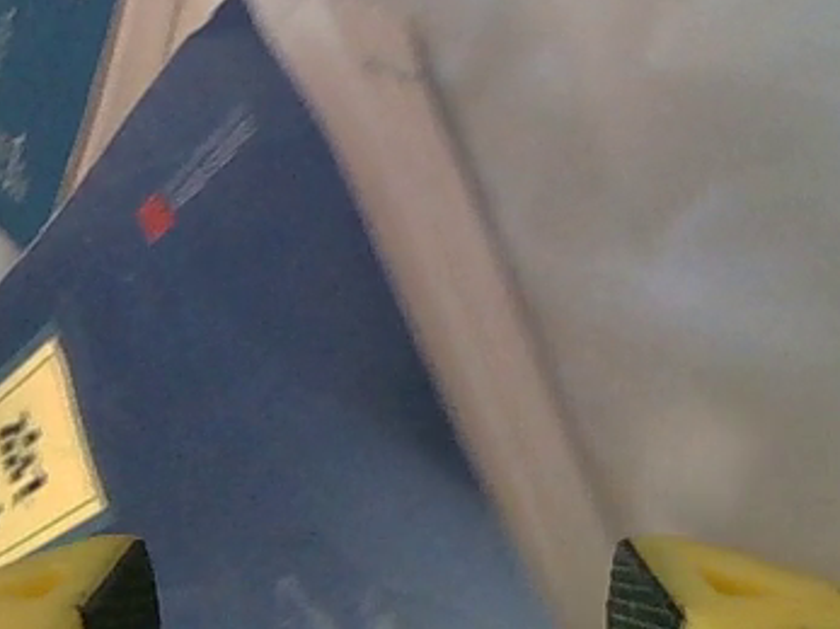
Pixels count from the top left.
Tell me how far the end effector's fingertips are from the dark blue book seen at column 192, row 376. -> Approximately 5.3cm.
